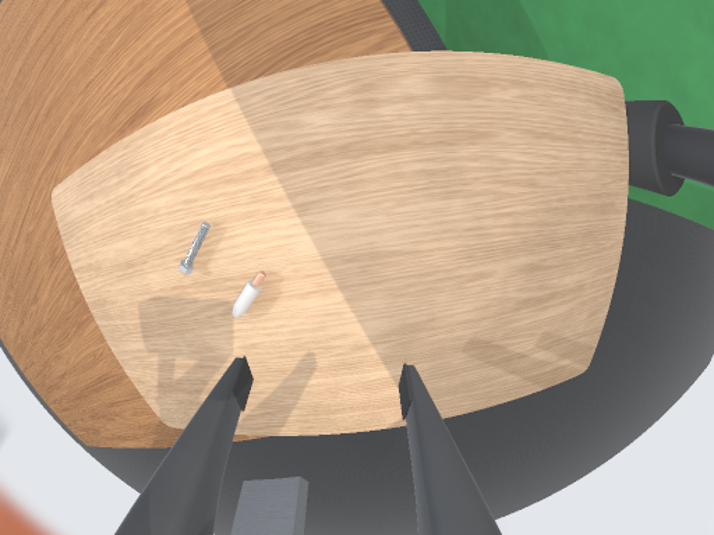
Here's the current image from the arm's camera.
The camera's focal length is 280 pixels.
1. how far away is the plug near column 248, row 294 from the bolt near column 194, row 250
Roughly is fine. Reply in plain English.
Measured in 3D, the distance from the bolt near column 194, row 250 to the plug near column 248, row 294 is 5 cm.
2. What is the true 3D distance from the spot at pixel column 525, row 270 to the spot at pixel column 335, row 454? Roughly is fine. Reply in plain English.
The vector from the spot at pixel column 525, row 270 to the spot at pixel column 335, row 454 has a length of 159 cm.
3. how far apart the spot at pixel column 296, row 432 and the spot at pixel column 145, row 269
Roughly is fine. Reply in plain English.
Taking depth into account, the spot at pixel column 296, row 432 and the spot at pixel column 145, row 269 are 21 cm apart.
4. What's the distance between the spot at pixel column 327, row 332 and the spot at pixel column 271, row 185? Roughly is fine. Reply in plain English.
Taking depth into account, the spot at pixel column 327, row 332 and the spot at pixel column 271, row 185 are 11 cm apart.
